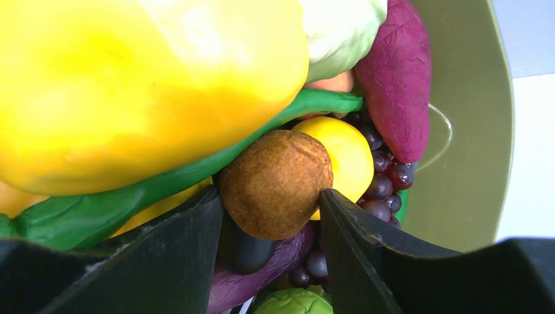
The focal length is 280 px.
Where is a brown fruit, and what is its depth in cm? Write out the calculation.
Pixel: (274, 179)
Opposite edges: (235, 221), (323, 146)
Apparent span = √((323 - 235)² + (221 - 146)²) = 116 px
Real span ≈ 5.7 cm
Depth = focal length × real span / apparent span = 280 × 5.7 / 116 = 13.8 cm
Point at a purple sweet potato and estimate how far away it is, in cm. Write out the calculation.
Pixel: (394, 69)
Opposite edges: (358, 81), (430, 81)
Apparent span = 430 - 358 = 72 px
Real span ≈ 4.2 cm
Depth = focal length × real span / apparent span = 280 × 4.2 / 72 = 16.3 cm
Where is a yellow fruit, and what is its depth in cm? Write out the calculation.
Pixel: (341, 139)
Opposite edges: (317, 117), (366, 188)
Apparent span = √((366 - 317)² + (188 - 117)²) = 86 px
Real span ≈ 5.8 cm
Depth = focal length × real span / apparent span = 280 × 5.8 / 86 = 18.9 cm
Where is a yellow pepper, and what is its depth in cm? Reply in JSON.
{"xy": [145, 81], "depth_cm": 6.0}
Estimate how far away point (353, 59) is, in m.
0.136
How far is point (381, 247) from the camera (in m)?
0.067
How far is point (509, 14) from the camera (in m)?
0.265
